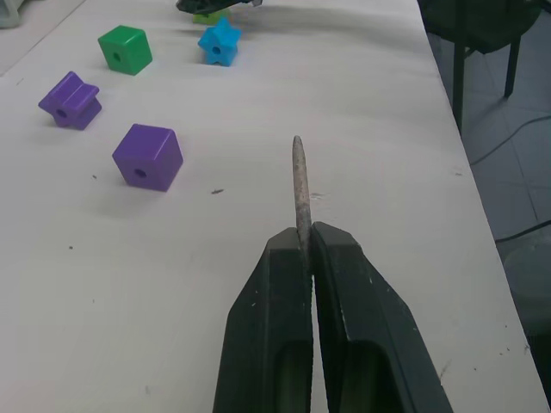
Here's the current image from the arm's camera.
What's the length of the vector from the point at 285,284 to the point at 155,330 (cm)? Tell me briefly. The point at 285,284 and the point at 155,330 are 11.8 centimetres apart.
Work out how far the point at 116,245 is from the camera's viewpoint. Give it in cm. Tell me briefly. From where the picture was taken, the point at 116,245 is about 19.2 centimetres away.
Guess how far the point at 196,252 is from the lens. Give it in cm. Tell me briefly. From where the picture was taken, the point at 196,252 is about 18.8 centimetres away.
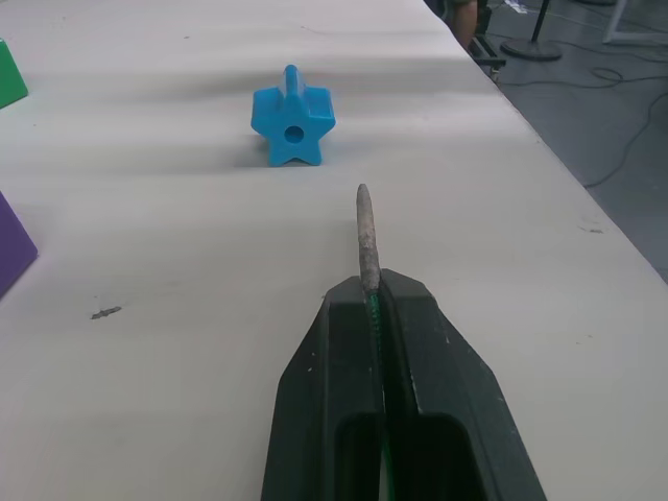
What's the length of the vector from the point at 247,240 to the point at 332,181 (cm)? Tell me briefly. The point at 247,240 and the point at 332,181 are 4.6 centimetres apart.
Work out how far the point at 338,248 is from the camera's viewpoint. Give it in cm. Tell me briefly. From where the picture was taken, the point at 338,248 is about 13.1 centimetres away.
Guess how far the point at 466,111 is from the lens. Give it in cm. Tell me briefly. From where the picture was taken, the point at 466,111 is about 21.6 centimetres away.
